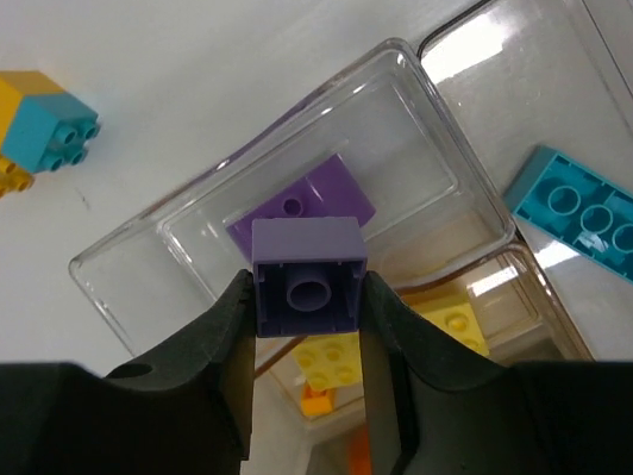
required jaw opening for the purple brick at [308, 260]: 0.031 m
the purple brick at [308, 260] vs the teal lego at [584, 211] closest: the purple brick
